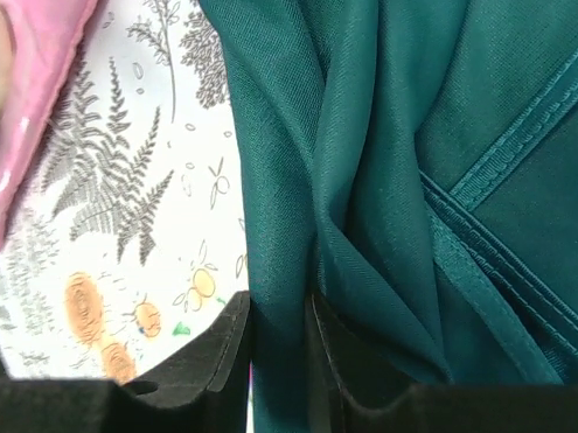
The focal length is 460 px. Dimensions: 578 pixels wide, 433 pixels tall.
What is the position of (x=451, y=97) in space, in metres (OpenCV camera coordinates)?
(0.042, -0.031, 0.122)

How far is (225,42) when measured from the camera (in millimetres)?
129

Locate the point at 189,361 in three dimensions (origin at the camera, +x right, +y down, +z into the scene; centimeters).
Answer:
(-1.9, 2.8, 8.8)

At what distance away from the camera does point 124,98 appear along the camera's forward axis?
0.212 m

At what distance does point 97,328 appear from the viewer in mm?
237

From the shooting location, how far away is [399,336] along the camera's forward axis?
0.118m

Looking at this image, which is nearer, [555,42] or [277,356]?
[555,42]

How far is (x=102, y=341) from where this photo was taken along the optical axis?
236 millimetres

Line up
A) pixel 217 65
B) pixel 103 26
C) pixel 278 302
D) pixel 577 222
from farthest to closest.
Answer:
1. pixel 103 26
2. pixel 217 65
3. pixel 278 302
4. pixel 577 222

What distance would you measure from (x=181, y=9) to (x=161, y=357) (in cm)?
14.9

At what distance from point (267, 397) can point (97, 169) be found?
0.497ft

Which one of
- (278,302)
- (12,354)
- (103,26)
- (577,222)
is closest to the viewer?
(577,222)

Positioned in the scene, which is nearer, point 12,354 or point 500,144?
point 500,144

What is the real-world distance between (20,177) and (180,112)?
5.28 inches

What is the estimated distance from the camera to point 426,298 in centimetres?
12.1

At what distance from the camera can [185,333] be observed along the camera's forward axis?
196mm

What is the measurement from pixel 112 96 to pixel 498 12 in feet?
0.555

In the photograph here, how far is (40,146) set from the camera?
263 mm

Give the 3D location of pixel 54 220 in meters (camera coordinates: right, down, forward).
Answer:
(-0.133, 0.002, 0.258)

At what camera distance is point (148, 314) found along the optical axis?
0.690 ft

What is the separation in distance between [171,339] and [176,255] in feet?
0.127

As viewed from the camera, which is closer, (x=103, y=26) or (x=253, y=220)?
(x=253, y=220)

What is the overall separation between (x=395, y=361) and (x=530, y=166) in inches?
2.35
